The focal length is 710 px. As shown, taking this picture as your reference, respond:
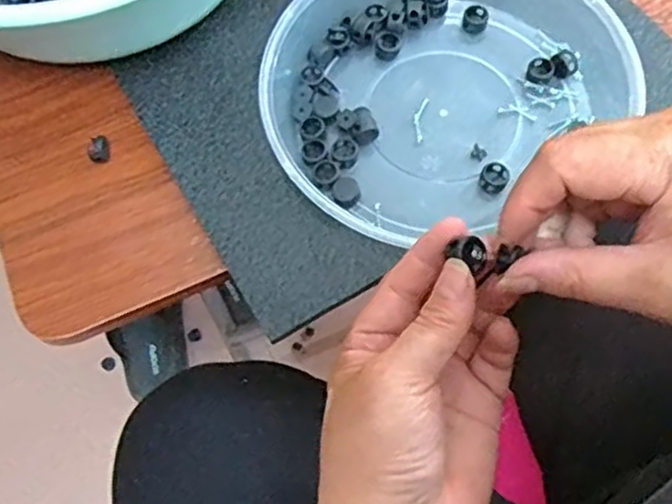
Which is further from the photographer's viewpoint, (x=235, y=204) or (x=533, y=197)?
(x=235, y=204)

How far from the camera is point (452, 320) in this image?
28.2 cm

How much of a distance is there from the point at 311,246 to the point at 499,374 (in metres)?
0.163

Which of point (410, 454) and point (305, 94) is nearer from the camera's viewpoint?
point (410, 454)

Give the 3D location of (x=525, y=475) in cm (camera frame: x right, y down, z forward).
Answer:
(13.2, 15.5, 49.2)

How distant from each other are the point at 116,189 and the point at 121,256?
2.12 inches

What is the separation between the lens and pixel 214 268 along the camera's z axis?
1.462ft

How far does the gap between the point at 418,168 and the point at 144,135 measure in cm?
19.9

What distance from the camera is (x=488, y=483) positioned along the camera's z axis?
28.6 cm

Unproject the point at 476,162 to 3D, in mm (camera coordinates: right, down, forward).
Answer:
(90, -57, 452)

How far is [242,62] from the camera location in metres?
0.507

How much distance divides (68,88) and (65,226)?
0.126 meters

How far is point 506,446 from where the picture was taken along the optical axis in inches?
20.21

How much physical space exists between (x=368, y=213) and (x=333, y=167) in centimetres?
3.9

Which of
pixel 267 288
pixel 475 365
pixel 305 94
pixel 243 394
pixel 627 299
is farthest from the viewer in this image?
pixel 243 394

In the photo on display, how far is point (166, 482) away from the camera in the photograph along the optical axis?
1.518ft

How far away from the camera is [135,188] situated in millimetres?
486

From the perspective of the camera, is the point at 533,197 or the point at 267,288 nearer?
the point at 533,197

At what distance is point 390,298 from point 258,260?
0.147 metres

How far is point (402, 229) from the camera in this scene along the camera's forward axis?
43.6 centimetres

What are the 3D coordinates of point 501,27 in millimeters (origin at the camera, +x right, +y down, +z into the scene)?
(117, -159, 501)

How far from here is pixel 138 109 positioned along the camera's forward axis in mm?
503

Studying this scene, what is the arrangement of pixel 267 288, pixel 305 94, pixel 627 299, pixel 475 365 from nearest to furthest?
pixel 627 299, pixel 475 365, pixel 267 288, pixel 305 94
